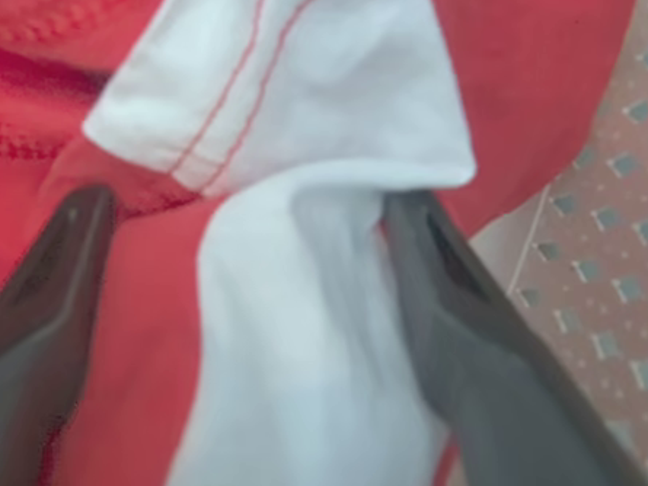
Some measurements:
Question: What's the 3D distance the spot at pixel [642, 214] to the spot at pixel [584, 326]?
(a) 0.010 meters
(b) 0.028 meters
(c) 0.017 meters
Answer: b

Question: please estimate depth for the spot at pixel [593, 291]
(a) 0.296 meters
(b) 0.152 meters
Answer: b

Question: I'd like the distance from the camera to the spot at pixel [584, 326].
(a) 0.083 meters
(b) 0.281 meters
(c) 0.518 meters
(d) 0.153 meters
Answer: d

Question: What's the straight distance from the spot at pixel [629, 288] over to the spot at pixel [606, 323] (m)?
Answer: 0.009 meters

Question: What is the true 3D distance from the spot at pixel [593, 291] to the spot at pixel [635, 60]?
(a) 0.048 meters
(b) 0.088 meters
(c) 0.014 meters
(d) 0.026 meters
Answer: a

Question: Need depth of the spot at pixel [564, 245] from the camera.
(a) 0.111 meters
(b) 0.166 meters
Answer: b

